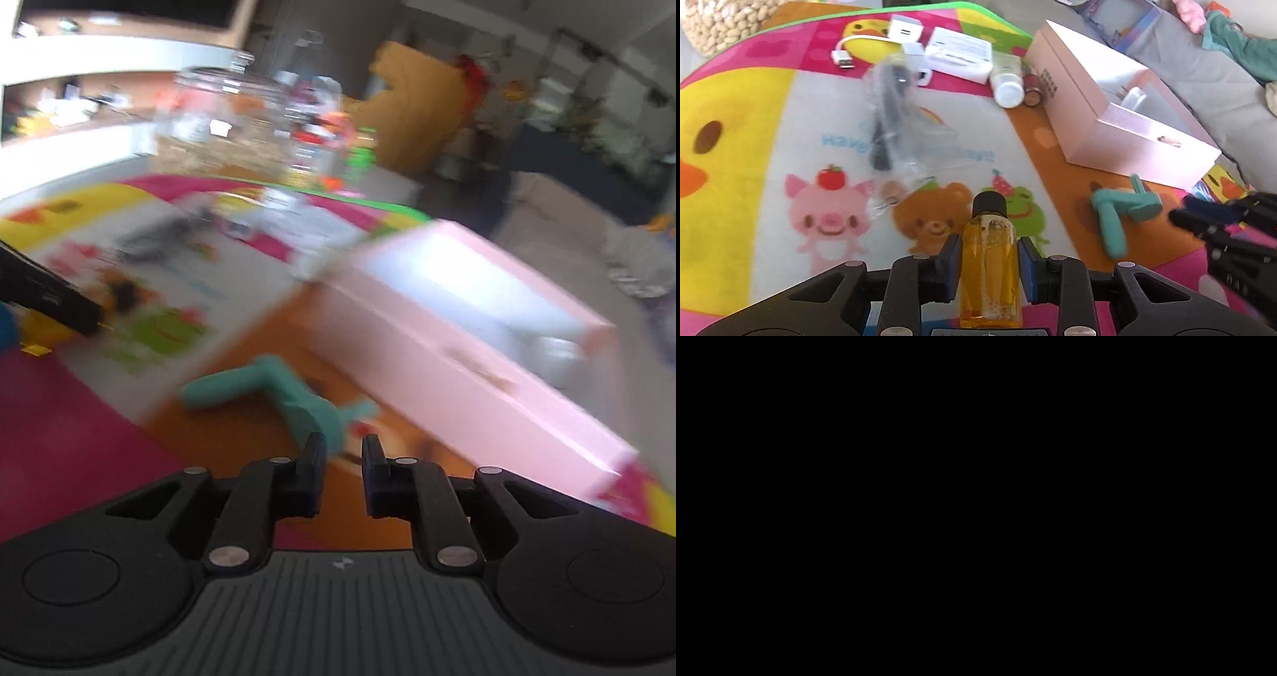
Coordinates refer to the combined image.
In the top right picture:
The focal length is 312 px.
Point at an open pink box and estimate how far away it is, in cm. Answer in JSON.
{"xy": [1133, 140], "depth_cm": 25.7}
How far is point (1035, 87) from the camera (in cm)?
31.1
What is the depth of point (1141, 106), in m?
0.433
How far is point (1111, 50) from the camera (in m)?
0.398
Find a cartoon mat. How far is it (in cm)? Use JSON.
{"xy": [737, 102], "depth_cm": 16.9}
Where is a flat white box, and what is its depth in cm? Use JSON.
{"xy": [960, 54], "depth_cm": 29.0}
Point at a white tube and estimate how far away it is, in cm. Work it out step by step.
Location: (1007, 82)
Opposite edges: (989, 81), (1022, 77)
Size in pixels = sqrt((1022 - 989)^2 + (81 - 77)^2) = 33 px
Actual size: about 3.2 cm
Depth = focal length * actual size / size in pixels = 312 * 3.2 / 33 = 30.3 cm
